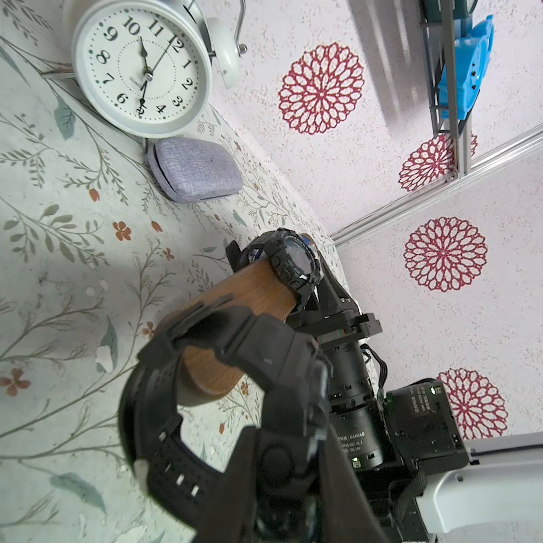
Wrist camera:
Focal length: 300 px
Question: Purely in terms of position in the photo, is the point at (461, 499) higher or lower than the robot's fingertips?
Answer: lower

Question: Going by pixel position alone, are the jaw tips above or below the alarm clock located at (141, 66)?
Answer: below

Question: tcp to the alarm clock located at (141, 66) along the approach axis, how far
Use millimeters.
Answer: 213 mm

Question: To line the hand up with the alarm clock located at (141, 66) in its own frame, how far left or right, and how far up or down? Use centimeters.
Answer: left by 11.7 cm, then up by 11.3 cm

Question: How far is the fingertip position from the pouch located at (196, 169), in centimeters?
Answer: 27.1 cm

